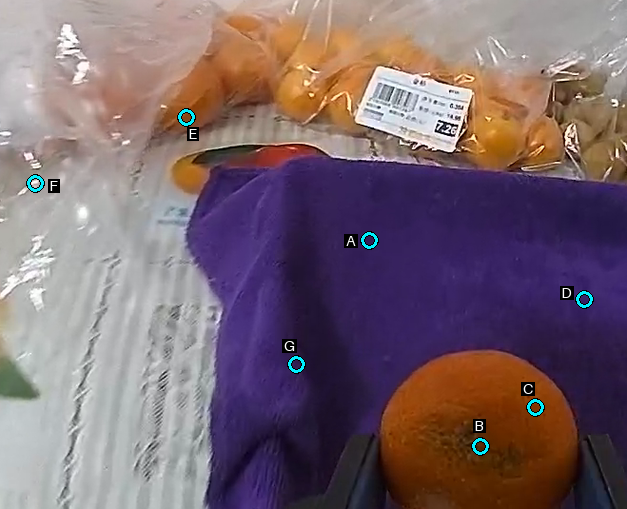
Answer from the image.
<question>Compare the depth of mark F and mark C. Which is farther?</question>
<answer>Mark F</answer>
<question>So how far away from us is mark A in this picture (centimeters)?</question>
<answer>24.2 cm</answer>
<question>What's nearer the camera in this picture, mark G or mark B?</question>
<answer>Mark B</answer>
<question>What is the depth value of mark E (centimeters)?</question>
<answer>31.0 cm</answer>
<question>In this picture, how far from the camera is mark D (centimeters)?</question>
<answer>24.2 cm</answer>
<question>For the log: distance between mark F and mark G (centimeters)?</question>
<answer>14.7 cm</answer>
